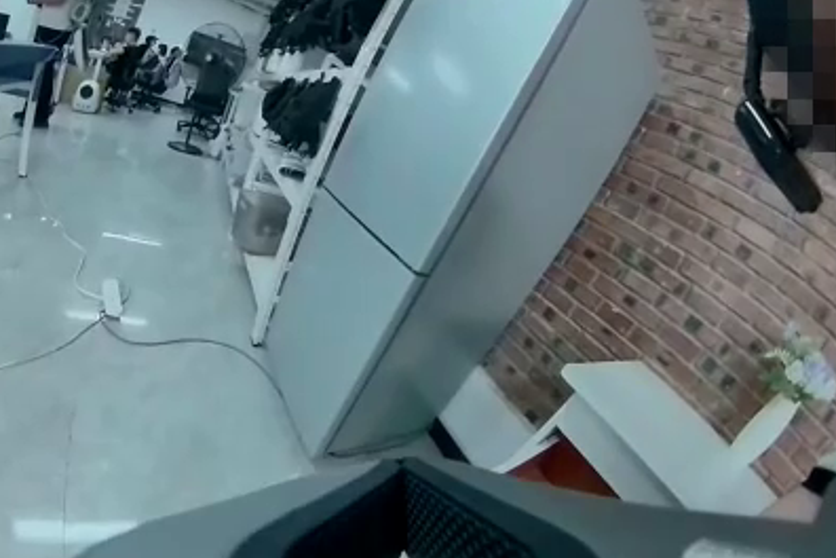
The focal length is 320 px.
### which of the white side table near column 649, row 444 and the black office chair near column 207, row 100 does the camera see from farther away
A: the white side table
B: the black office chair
B: the black office chair

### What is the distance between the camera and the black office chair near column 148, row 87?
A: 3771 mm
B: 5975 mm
A: 3771 mm

